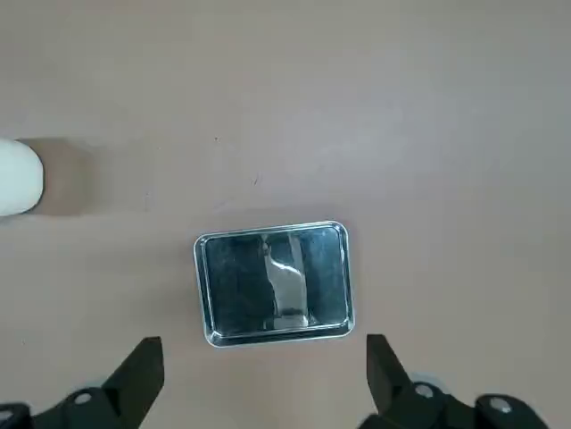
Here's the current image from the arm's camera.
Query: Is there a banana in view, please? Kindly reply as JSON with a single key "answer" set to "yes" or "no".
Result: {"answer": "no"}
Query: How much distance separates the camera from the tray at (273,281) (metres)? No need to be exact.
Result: 0.61 m
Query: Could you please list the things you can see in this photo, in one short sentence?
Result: I can see a shiny rectangular metal tray, part of a rounded white object, and two black gripper fingers on a plain, light surface.
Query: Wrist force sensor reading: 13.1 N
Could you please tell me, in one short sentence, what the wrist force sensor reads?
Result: The wrist force sensor reads 13.1 N.
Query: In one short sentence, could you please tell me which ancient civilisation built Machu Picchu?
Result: Machu Picchu was built by the Inca.
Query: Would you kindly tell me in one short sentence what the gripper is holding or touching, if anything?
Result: The gripper doesn't appear to be holding or touching anything.
